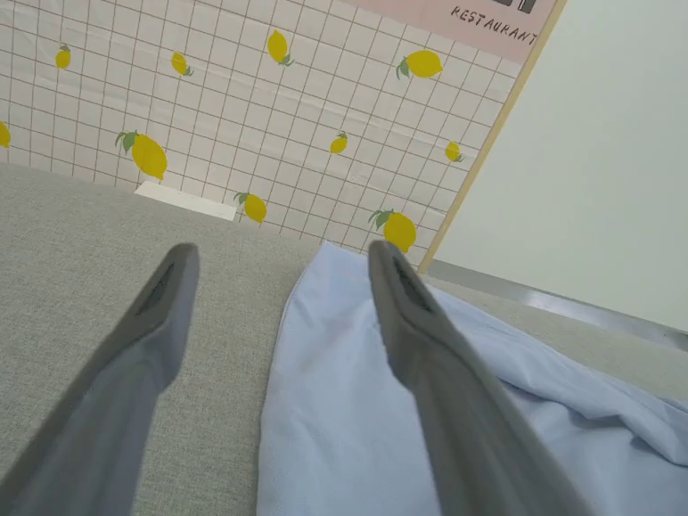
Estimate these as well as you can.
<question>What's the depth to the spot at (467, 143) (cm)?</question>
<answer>About 94.2 cm.</answer>
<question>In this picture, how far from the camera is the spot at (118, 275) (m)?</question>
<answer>Its depth is about 0.301 m.</answer>
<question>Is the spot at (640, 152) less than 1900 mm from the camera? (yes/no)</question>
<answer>Yes.</answer>
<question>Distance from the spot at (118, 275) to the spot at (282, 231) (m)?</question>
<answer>The distance is about 0.711 m.</answer>
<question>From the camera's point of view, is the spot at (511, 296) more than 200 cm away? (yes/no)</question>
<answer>No.</answer>
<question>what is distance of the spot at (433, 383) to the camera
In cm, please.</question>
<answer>I'd say 7.6 cm.</answer>
